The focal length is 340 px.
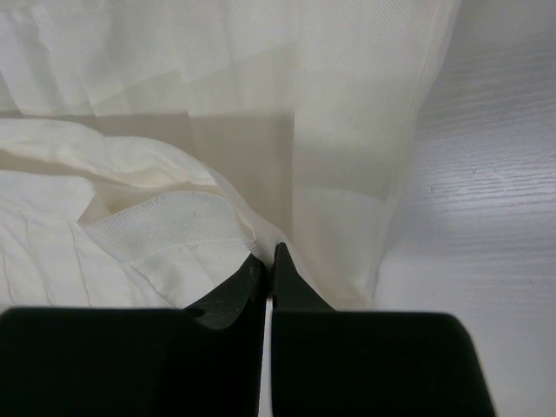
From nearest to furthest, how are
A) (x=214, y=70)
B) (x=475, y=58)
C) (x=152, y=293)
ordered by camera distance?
(x=475, y=58)
(x=214, y=70)
(x=152, y=293)

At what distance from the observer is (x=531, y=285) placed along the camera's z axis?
0.645ft

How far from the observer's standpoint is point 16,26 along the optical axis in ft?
0.602

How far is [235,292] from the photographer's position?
0.298ft

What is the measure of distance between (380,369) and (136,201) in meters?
0.190

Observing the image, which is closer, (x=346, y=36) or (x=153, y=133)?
(x=346, y=36)

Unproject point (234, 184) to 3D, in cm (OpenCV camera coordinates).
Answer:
(-3.0, -1.2, 19.7)

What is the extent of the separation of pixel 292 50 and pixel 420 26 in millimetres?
58

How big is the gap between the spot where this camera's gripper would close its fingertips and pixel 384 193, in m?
0.075

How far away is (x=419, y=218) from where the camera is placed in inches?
7.60

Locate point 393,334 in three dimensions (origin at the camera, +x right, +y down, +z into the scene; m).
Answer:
(0.010, 0.012, 0.033)

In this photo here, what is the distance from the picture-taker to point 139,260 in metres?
0.220

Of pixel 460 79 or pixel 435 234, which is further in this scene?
pixel 435 234

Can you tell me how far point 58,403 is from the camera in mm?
29

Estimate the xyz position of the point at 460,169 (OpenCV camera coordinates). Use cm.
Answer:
(9.1, -1.9, 17.6)

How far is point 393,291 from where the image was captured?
0.219 meters

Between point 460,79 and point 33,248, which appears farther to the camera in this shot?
point 33,248

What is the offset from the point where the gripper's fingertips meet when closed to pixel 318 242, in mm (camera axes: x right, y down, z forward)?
(25, 3, 53)

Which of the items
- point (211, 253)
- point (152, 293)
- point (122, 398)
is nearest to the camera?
point (122, 398)

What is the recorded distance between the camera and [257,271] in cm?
10.9

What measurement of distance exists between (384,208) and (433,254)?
0.043 meters

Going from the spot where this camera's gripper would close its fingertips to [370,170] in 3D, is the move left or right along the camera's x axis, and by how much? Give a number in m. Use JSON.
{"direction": "right", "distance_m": 0.051}

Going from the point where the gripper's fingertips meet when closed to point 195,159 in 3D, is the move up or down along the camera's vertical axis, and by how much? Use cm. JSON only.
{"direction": "up", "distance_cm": 4.5}

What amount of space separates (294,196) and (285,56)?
0.241 feet

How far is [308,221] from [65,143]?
151 millimetres

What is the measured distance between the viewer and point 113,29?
176mm
